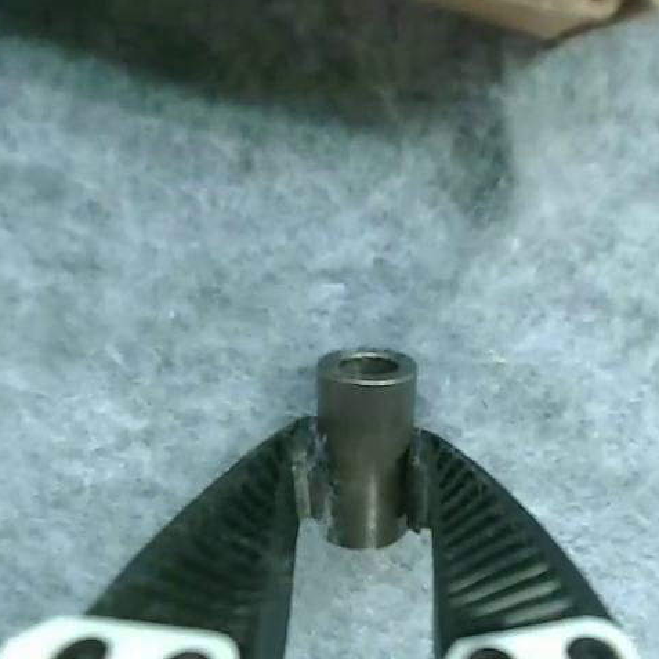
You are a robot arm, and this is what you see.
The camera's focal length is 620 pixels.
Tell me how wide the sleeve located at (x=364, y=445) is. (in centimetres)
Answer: 2.3
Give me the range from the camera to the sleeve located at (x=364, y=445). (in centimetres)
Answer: 10.9
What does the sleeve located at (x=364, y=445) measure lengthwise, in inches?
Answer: 1.4
